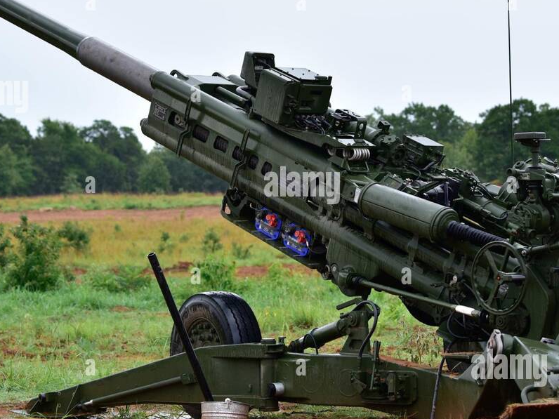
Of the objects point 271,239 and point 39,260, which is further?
point 39,260

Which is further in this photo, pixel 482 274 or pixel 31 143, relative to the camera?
pixel 31 143

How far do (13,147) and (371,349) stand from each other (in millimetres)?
52427

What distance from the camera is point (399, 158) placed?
416 inches

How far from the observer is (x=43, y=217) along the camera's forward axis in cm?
4226

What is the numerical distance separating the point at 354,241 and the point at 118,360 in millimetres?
5230

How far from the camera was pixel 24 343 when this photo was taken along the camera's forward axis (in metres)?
15.6

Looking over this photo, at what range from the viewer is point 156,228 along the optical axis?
3626 cm

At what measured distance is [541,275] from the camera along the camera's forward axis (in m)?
9.05

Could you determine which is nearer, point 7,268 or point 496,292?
point 496,292

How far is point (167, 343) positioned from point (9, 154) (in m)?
42.8

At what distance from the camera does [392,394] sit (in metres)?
9.29

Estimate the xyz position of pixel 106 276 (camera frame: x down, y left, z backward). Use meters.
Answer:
(1.24, 3.21, -21.90)

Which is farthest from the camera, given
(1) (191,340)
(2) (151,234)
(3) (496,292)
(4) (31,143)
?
(4) (31,143)

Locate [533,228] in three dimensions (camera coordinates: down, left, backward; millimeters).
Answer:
(144, -1928, -8901)

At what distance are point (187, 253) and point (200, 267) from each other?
346 inches

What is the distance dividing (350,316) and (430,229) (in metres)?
1.18

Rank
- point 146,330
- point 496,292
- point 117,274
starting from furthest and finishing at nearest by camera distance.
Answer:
1. point 117,274
2. point 146,330
3. point 496,292

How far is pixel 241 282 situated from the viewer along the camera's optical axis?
21.1 meters

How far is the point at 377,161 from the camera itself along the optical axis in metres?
10.5

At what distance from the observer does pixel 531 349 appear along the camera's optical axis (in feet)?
27.6

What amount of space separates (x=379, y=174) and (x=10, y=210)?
3730 centimetres

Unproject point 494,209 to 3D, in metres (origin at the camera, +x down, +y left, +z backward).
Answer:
(0.00, -1.82, -9.95)
